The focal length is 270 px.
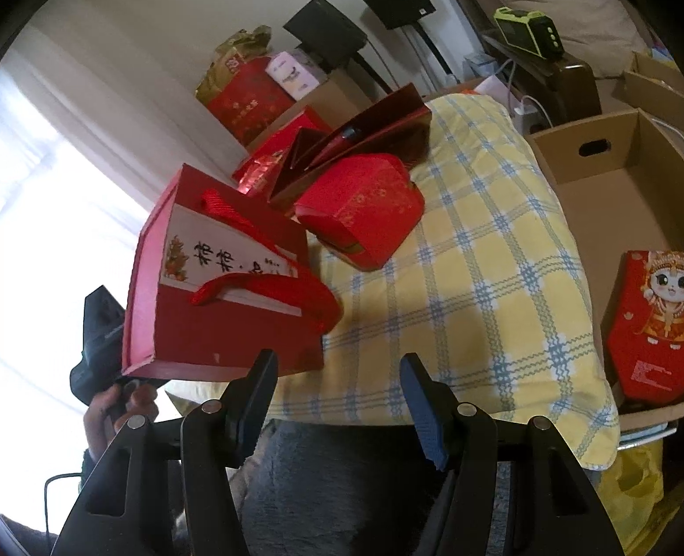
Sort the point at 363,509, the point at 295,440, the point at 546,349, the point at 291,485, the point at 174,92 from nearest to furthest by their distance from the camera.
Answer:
the point at 546,349
the point at 363,509
the point at 291,485
the point at 295,440
the point at 174,92

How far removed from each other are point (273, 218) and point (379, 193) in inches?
3.32

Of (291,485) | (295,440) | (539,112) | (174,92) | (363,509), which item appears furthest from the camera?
(174,92)

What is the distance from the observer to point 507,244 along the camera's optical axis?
14.2cm

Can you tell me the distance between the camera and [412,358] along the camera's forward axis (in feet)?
0.340

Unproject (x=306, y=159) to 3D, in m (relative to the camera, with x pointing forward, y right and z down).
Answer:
(0.219, -0.031, -0.104)

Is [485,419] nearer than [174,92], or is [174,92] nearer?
[485,419]

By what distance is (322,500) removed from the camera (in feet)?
0.545

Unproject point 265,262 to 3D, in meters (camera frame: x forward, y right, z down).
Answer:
(0.171, -0.050, -0.010)

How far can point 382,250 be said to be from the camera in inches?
7.61

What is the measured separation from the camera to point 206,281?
12.9 cm

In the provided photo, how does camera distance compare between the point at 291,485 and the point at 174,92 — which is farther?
the point at 174,92

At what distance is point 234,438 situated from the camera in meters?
0.064

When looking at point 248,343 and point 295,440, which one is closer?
point 248,343

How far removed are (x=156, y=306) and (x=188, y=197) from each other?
0.071 metres

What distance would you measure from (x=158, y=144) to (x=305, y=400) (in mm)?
736

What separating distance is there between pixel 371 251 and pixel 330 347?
0.074 metres

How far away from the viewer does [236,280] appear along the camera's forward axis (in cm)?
14.3

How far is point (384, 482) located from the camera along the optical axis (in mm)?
167

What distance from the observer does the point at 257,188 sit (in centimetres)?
32.4

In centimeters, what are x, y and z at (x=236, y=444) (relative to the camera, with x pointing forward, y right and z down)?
(6.2, -3.0, 4.8)

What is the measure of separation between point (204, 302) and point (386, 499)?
7.73 inches

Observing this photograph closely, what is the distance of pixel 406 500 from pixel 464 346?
0.143 m
